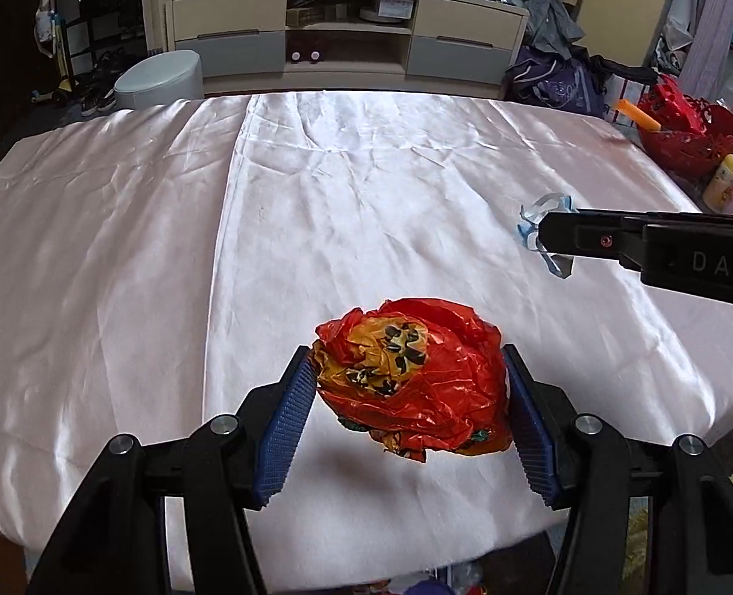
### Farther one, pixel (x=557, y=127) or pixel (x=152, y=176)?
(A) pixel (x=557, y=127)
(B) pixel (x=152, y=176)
(A)

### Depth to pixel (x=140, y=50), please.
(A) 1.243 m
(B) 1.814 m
(A)

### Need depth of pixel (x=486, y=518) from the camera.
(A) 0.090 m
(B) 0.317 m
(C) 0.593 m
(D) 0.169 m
(D)

